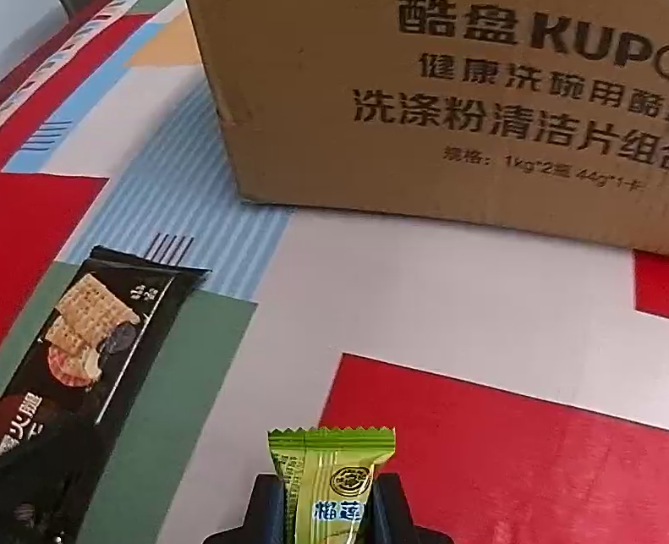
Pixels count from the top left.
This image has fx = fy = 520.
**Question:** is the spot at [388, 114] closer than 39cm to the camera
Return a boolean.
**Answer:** True

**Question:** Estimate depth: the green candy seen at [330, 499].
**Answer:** ~10.7cm

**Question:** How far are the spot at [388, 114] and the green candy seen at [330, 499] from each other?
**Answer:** ~12.2cm

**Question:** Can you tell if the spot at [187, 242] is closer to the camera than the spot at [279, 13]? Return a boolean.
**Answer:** False

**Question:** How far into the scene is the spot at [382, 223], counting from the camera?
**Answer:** ~21.4cm

